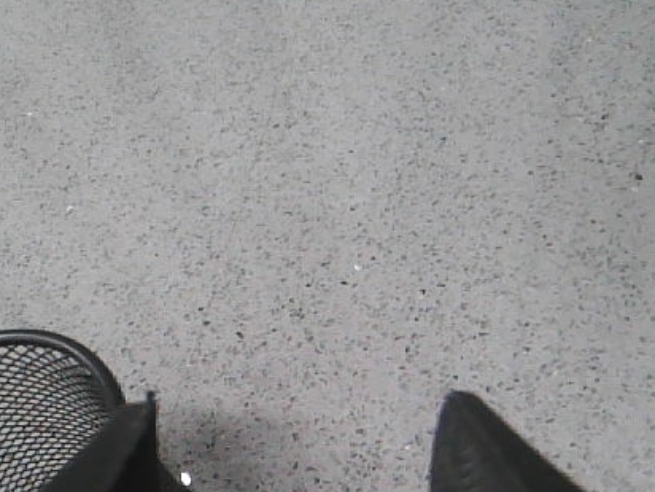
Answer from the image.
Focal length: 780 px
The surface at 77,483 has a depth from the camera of 87 mm.
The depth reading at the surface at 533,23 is 418 mm.
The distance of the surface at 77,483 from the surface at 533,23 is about 387 mm.
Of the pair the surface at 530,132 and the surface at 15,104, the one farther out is the surface at 15,104.
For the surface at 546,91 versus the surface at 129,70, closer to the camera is the surface at 546,91.
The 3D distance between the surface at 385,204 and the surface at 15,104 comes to 255 mm.
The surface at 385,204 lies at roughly 358 mm from the camera.
